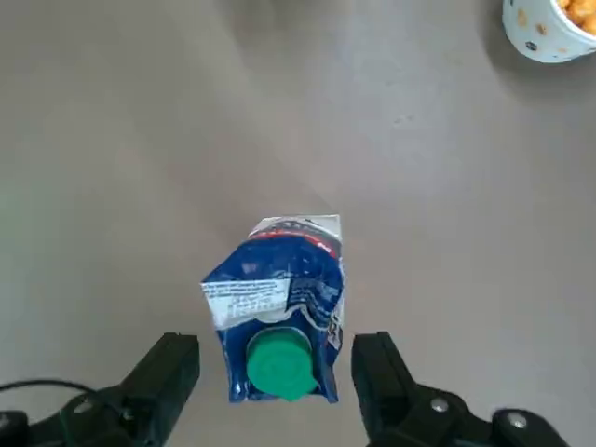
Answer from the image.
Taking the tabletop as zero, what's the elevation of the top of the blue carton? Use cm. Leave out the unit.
19.7

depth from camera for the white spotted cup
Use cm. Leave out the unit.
27.6

